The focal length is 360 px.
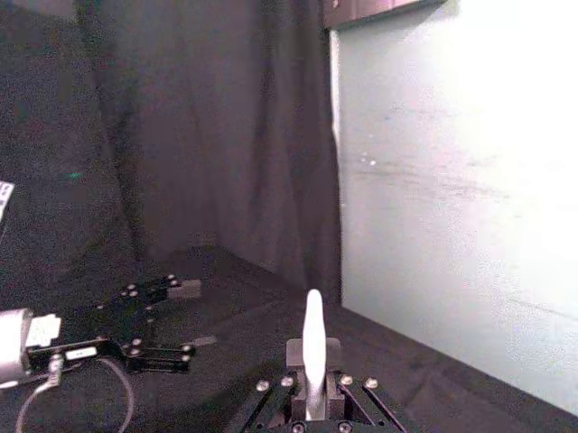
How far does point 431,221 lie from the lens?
74.2cm

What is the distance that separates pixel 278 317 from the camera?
53.6 centimetres

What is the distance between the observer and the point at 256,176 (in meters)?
0.853

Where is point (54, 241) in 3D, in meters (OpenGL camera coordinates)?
(-0.444, -0.046, -0.670)

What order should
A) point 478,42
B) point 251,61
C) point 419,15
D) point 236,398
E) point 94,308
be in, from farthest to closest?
point 251,61, point 419,15, point 478,42, point 236,398, point 94,308

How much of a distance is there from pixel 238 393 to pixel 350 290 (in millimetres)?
608

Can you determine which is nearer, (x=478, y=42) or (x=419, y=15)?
(x=478, y=42)

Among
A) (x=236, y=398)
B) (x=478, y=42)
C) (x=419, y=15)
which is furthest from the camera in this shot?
(x=419, y=15)

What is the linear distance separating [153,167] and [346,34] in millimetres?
514

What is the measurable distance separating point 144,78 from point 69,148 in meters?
0.195

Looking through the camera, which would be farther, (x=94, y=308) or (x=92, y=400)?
(x=92, y=400)

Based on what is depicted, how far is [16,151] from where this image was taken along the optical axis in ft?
1.984

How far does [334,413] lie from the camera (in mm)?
131

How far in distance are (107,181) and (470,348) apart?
2.672ft

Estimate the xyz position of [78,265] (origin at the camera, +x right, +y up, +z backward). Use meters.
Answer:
(-0.419, -0.097, -0.703)

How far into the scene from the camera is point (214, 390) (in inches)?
15.74

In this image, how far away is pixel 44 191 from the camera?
641 mm

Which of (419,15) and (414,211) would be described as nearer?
(419,15)

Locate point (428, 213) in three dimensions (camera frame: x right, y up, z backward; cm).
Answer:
(29.3, 0.8, -74.1)

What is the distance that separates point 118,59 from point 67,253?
384mm

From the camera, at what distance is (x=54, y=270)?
0.683 m

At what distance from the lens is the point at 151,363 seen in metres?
0.303

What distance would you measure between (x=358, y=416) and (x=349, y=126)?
78.8cm
